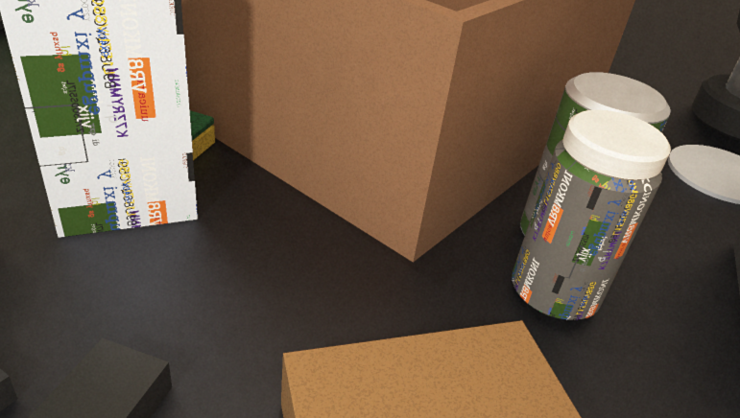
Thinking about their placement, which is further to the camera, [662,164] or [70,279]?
[70,279]

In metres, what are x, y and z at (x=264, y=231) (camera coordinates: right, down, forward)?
(-0.075, 0.016, 0.424)

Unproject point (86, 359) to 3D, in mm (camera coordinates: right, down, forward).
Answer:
(-141, 75, 299)

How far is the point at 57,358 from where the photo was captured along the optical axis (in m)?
0.321

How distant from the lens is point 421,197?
0.385 meters

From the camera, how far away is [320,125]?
0.420 m

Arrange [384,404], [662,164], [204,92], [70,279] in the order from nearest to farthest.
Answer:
[384,404]
[662,164]
[70,279]
[204,92]

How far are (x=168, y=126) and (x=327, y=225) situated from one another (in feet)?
0.429

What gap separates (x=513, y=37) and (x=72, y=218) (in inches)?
12.01

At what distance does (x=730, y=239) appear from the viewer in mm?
481

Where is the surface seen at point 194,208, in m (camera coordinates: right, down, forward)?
(-0.123, 0.000, 0.418)

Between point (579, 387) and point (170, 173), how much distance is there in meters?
0.286

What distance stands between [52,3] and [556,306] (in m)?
0.334

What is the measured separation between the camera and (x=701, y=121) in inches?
25.65

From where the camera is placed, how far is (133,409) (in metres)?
0.281

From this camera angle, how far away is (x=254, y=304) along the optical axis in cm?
36.8

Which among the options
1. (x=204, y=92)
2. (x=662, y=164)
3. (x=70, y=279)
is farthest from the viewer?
(x=204, y=92)

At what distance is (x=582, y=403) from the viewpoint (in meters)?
0.337

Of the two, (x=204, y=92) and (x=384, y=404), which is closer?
(x=384, y=404)

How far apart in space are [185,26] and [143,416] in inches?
12.22

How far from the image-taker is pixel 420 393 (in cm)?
27.9

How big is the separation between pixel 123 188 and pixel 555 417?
0.292m
